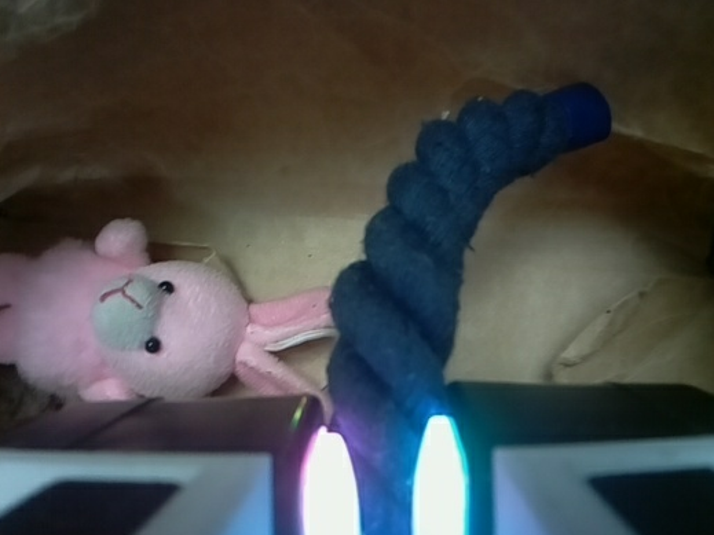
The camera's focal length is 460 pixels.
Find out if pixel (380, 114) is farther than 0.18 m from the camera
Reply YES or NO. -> NO
